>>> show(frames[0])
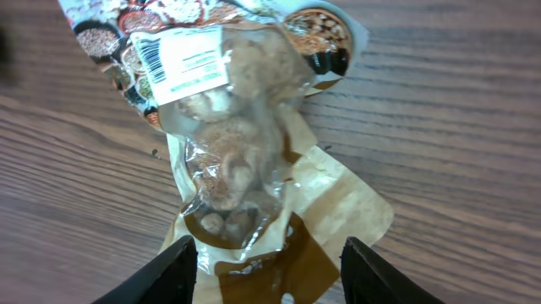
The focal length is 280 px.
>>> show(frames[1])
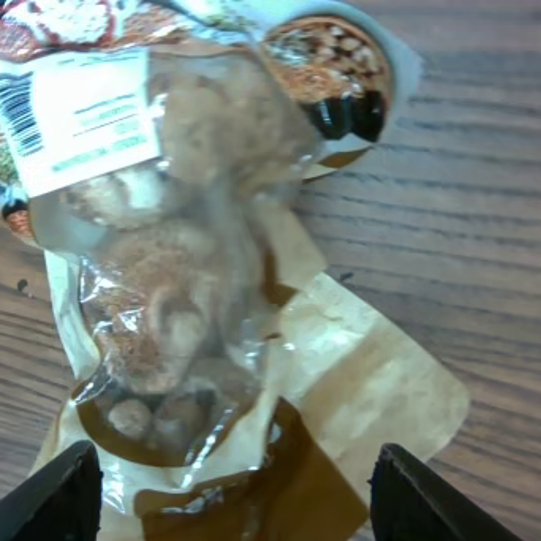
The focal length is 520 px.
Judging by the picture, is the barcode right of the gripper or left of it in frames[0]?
left
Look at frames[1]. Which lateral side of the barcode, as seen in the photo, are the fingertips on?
right
